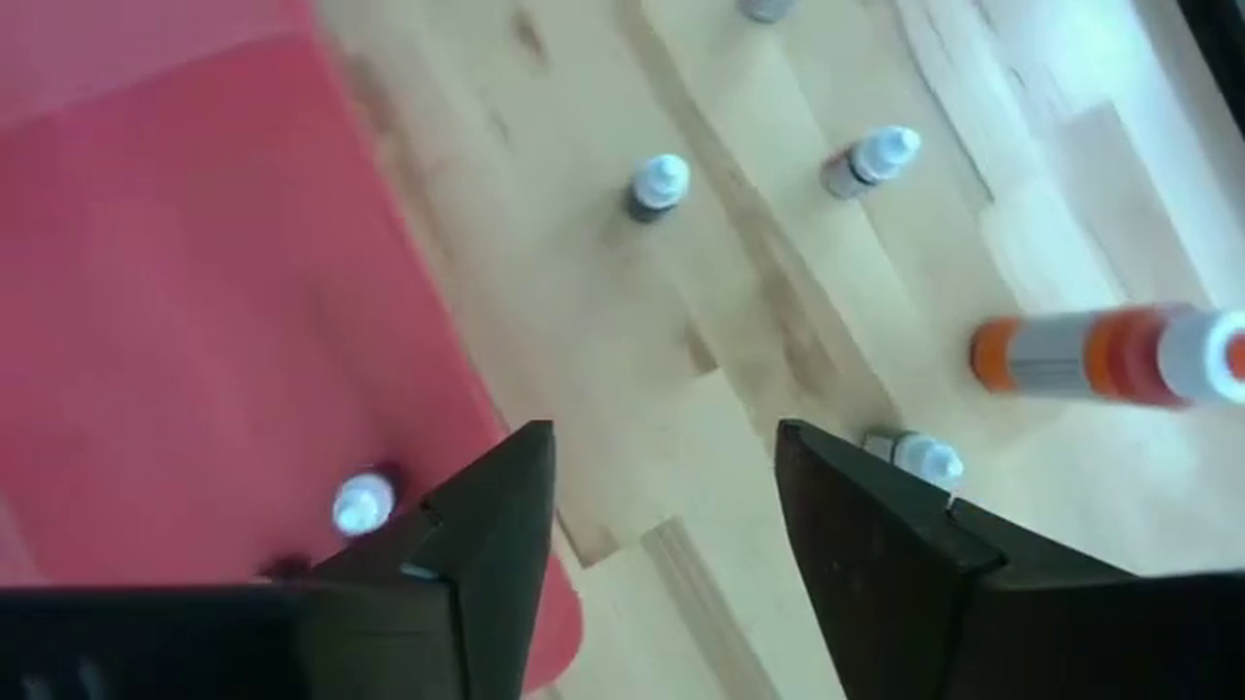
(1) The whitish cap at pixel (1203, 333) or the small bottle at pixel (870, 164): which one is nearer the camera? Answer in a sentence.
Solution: The whitish cap sits closer.
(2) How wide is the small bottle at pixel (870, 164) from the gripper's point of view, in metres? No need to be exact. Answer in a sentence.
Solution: It measures about 0.02 m.
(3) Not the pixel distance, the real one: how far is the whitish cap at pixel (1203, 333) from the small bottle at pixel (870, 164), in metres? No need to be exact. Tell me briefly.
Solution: approx 0.12 m
